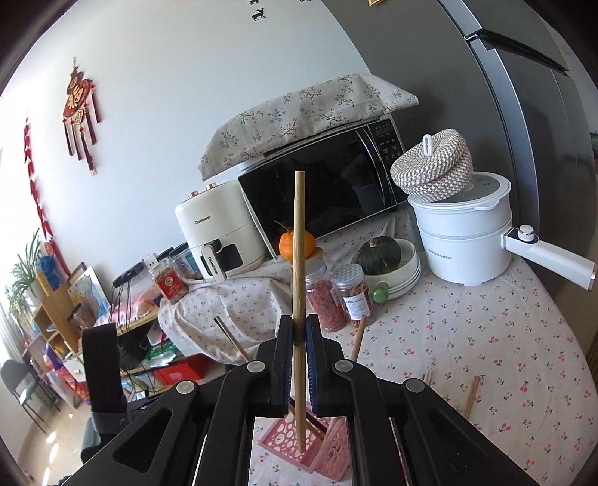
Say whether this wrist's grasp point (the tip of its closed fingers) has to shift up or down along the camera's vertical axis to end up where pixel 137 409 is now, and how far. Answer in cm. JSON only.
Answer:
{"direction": "down", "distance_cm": 10.0}

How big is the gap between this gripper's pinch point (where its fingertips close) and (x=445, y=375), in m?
0.283

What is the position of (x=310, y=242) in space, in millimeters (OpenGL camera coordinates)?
(22, 45, -510)

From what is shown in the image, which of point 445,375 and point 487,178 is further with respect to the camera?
point 487,178

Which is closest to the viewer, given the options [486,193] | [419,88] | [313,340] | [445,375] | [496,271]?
[313,340]

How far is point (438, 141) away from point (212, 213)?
2.011 feet

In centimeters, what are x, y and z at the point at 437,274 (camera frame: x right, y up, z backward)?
(29.3, -2.4, -43.1)

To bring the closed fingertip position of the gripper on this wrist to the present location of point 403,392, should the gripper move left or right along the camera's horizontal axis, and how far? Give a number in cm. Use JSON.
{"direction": "right", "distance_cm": 3.3}

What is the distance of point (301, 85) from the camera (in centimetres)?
72.4

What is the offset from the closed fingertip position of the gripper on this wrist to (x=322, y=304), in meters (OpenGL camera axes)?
(0.041, -0.042, -0.303)

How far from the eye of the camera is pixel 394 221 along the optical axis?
2.150 feet

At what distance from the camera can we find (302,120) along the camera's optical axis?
1.583ft

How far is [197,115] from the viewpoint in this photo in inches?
29.09

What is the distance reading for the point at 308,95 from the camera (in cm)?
45.7

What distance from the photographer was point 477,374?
23.1cm

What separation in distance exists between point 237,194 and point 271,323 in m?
0.422

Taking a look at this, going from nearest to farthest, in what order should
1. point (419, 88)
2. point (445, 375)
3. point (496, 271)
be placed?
1. point (445, 375)
2. point (496, 271)
3. point (419, 88)

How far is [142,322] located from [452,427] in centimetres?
101.8

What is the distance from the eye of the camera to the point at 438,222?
1.171 ft

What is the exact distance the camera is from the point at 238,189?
68.9 centimetres

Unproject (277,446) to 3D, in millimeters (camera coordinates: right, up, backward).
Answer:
(-27, -217, -208)

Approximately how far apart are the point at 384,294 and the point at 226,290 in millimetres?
482

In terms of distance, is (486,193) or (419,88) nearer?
(486,193)

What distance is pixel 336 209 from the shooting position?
603mm

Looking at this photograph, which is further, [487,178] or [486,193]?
[487,178]

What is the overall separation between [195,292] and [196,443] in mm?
755

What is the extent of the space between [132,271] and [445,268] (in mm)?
1226
